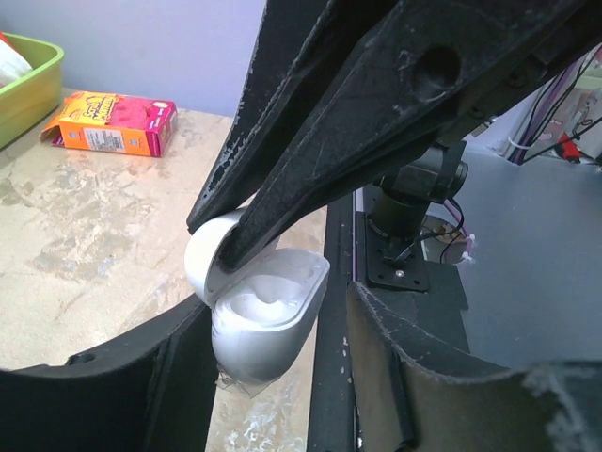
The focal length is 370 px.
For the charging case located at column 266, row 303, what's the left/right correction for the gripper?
left: 0.3 cm

